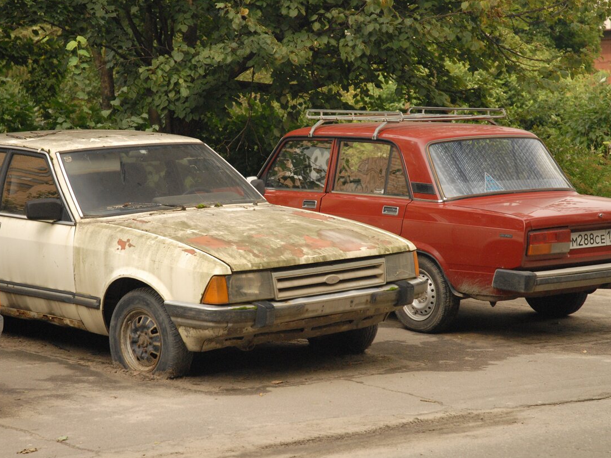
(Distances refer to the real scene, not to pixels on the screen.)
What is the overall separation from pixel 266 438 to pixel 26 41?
10.4m

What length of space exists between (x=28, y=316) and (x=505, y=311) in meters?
4.65

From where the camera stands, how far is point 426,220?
823 cm

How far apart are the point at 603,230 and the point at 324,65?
214 inches

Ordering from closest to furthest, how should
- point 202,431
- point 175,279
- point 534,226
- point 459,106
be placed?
point 202,431
point 175,279
point 534,226
point 459,106

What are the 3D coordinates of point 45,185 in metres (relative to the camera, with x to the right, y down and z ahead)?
(-2.01, -0.34, 7.40)

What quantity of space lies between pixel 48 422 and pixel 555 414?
2967 millimetres

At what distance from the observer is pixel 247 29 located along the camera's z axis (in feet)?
37.6

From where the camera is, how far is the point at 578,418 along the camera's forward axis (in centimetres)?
557

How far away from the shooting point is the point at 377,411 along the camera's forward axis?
5.74 meters

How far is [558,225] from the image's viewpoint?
7.59 meters

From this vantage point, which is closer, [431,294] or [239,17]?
[431,294]

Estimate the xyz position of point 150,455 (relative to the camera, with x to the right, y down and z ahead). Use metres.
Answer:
(-0.79, 1.16, 4.91)

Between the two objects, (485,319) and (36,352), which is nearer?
(36,352)

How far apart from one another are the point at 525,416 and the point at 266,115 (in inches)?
335

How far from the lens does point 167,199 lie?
7385 mm

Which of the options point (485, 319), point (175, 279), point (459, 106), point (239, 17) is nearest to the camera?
point (175, 279)

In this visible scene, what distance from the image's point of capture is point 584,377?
664 centimetres

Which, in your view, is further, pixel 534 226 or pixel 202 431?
pixel 534 226

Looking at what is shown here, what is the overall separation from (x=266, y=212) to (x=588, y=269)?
2.65 metres

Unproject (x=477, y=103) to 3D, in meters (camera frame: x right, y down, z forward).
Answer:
(2.41, -1.77, 13.49)

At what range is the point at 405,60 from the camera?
40.6 ft

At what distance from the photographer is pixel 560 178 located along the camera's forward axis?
8911mm
